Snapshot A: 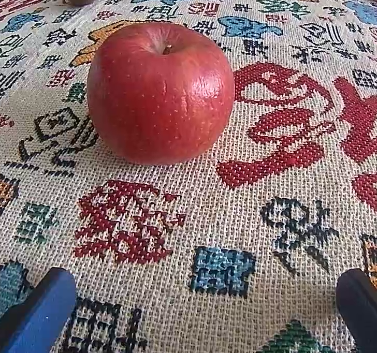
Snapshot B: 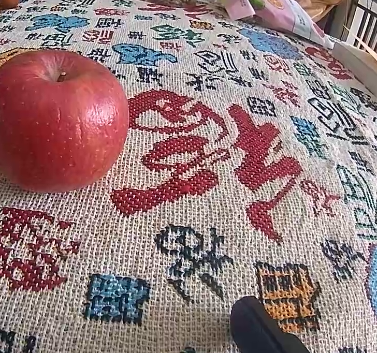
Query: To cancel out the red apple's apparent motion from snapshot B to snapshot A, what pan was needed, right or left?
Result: Right.
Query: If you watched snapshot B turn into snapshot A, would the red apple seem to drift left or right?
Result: Right.
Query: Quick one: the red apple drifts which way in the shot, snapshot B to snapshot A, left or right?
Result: Right.
